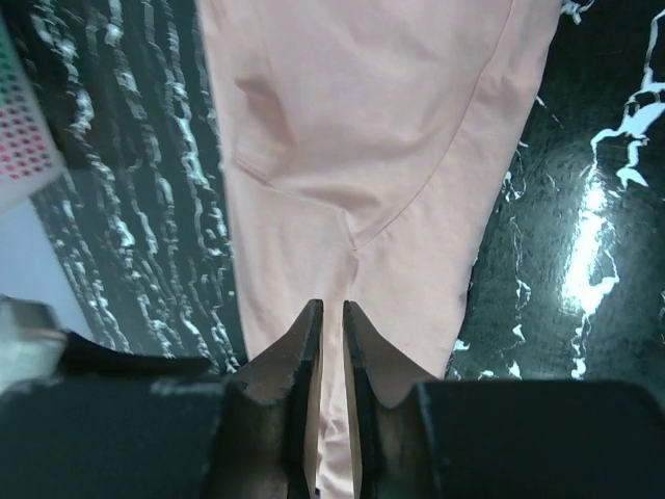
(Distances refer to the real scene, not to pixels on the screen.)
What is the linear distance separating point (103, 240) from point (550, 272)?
524 millimetres

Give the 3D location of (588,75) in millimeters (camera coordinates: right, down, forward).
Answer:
(116, -82, 185)

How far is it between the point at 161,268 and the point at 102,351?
189mm

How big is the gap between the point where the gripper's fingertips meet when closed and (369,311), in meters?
0.161

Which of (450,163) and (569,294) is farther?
(569,294)

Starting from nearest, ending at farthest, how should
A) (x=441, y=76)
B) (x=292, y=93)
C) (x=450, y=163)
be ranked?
(x=441, y=76), (x=450, y=163), (x=292, y=93)

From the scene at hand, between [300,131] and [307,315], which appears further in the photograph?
[300,131]

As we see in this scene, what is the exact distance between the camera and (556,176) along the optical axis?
21.1 cm

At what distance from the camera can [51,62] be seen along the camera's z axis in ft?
1.342

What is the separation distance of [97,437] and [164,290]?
20.18 inches

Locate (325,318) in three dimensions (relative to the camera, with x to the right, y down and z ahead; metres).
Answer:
(-0.009, 0.054, 0.340)

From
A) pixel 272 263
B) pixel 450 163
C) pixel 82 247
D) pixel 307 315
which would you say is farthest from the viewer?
pixel 82 247

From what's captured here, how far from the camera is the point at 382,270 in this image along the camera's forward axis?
10.83 inches

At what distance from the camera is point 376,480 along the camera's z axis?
67mm

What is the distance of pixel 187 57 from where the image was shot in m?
0.309

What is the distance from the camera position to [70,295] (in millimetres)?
711

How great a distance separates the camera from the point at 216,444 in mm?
37

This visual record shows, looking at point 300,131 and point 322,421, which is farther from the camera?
point 322,421

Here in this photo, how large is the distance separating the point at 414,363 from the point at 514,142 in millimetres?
162

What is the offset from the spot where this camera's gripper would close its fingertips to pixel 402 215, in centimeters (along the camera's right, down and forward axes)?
(4.1, -4.2, 9.5)

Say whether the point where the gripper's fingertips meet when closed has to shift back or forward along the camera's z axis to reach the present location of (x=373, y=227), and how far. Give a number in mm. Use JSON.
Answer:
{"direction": "forward", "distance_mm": 109}

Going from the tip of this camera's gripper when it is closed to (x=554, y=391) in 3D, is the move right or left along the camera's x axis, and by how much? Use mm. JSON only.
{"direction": "right", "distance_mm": 20}

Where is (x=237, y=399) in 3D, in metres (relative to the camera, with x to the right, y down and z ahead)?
(-0.010, 0.015, 0.041)

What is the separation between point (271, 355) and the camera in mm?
93

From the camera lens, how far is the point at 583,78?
0.186 m

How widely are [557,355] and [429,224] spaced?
0.397 feet

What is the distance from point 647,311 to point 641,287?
0.049ft
